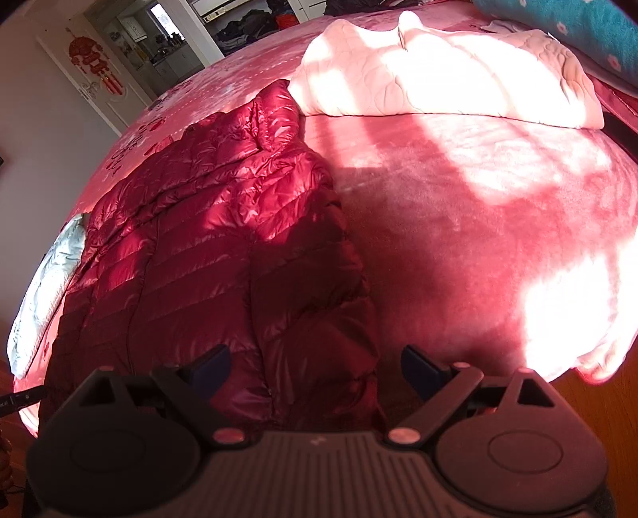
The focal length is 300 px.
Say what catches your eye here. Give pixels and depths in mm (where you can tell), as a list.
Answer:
- folded pale pink quilted garment (446, 75): 291 mm
- wooden floor (598, 398)

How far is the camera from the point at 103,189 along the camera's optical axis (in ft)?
2.443

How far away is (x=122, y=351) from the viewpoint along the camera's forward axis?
276 millimetres

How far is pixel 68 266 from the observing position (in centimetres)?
49.3

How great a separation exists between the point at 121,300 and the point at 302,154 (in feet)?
0.948

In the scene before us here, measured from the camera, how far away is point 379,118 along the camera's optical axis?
0.359 meters

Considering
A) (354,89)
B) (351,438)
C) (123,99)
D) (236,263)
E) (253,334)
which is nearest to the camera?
(351,438)

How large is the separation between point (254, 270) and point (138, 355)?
15.9cm

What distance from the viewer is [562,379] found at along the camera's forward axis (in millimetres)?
131

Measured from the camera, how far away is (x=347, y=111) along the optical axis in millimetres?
374

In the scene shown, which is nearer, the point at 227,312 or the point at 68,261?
the point at 227,312

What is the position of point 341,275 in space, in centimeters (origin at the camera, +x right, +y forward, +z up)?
(1.5, 20.8, 0.3)

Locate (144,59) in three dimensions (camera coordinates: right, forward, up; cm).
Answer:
(-325.4, 367.4, 409.0)

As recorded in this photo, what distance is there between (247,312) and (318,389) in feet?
0.298

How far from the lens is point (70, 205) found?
1.614 metres

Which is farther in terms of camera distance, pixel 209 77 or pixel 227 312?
pixel 209 77

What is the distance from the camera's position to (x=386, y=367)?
18.4 centimetres

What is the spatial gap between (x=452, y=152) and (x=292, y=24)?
2585 mm
